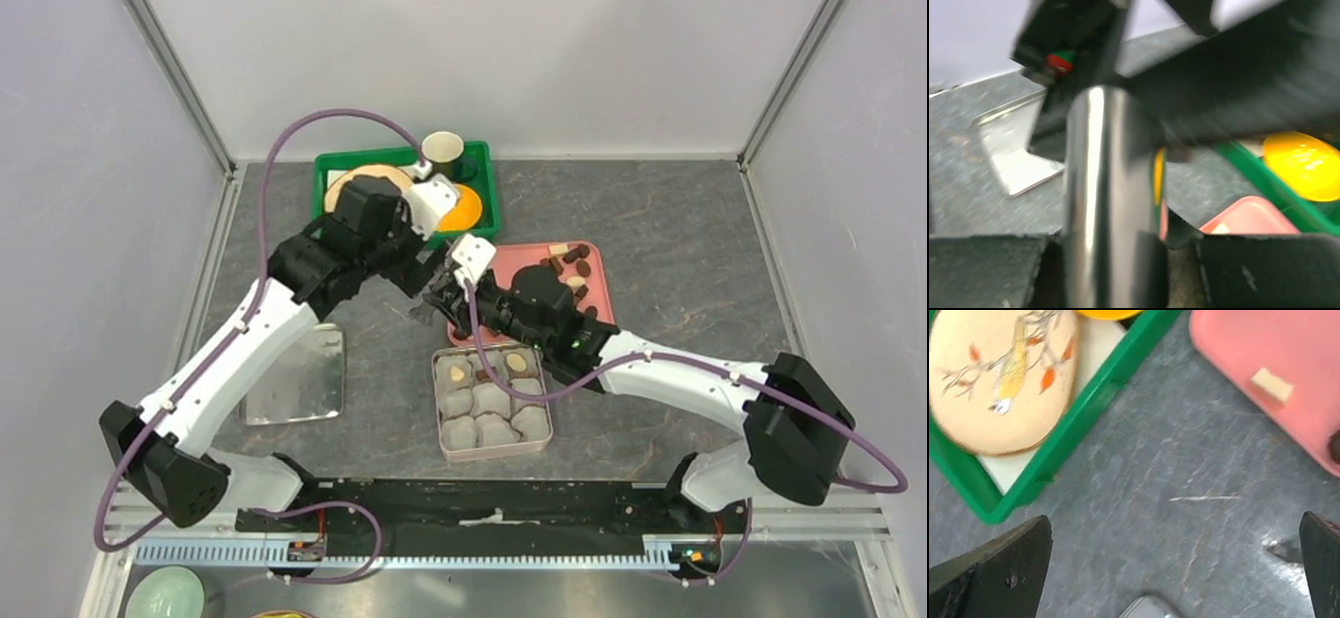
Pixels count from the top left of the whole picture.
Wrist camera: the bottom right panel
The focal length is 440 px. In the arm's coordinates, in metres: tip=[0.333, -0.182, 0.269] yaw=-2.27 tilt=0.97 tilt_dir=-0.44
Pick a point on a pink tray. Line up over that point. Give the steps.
Pink tray: at (1285, 311)
Going straight down, the gripper lands at: (1278, 501)
Offset right in the image ≈ 0.010 m
Offset up in the image ≈ 0.167 m
Image right, in the arm's axes = (cos(yaw), sin(yaw)) = (cos(-2.27), sin(-2.27)) = (-0.644, -0.765)
Image up, in the arm's axes = (-sin(yaw), cos(yaw)) = (0.765, -0.644)
Move = offset right × image right + offset up × image up = 0.010 × (-0.644, -0.765) + 0.167 × (0.765, -0.644) = (0.121, -0.115) m
New position = tip + move = (0.333, -0.182) + (0.121, -0.115) = (0.454, -0.297) m
Length of the move = √(0.121² + (-0.115)²) = 0.167 m
Lined up before moving (within 0.02 m)? 0.167 ≥ 0.02, so no
